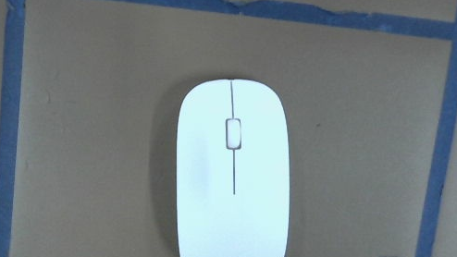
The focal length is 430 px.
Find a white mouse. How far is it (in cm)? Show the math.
Pixel: (232, 148)
Endpoints: (177, 182), (289, 182)
Apparent size = 289 - 177 = 112 px
True size ≈ 5.8 cm
Distance from the camera = focal length * true size / apparent size = 430 * 5.8 / 112 = 22.3 cm
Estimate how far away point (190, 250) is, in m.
0.228
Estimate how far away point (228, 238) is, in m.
0.227
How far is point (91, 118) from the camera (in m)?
0.235
